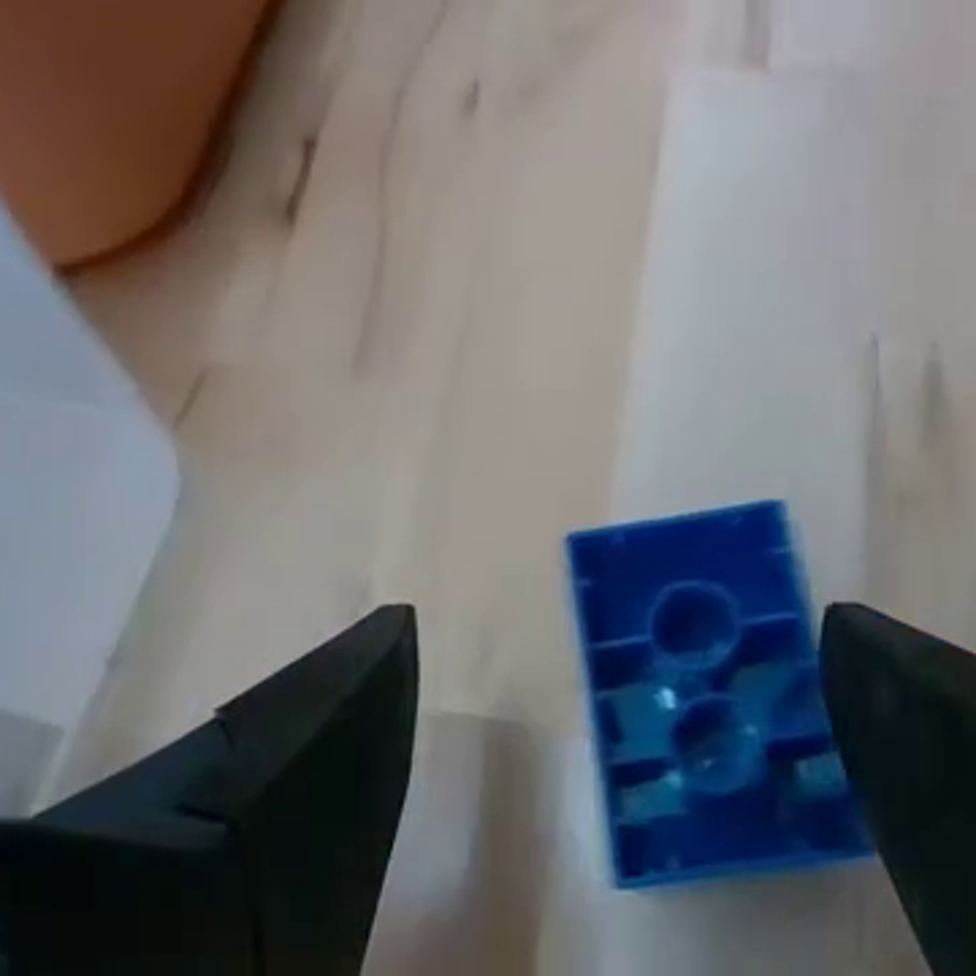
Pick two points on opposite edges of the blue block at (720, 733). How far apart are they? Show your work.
Actual size ≈ 4.8 cm
Endpoints: (685, 517), (743, 870)
Apparent size = √((743 − 685)² + (870 − 517)²) = 358 px
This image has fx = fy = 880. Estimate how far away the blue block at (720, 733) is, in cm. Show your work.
Depth = focal length × actual size / apparent size = 880 × 4.8 / 358 = 11.8 cm
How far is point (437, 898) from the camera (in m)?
0.133
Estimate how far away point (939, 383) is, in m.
0.157
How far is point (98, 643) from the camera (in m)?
0.154
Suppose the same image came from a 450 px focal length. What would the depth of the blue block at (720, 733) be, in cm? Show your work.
Depth = focal length × actual size / apparent size = 450 × 4.8 / 358 = 6.0 cm
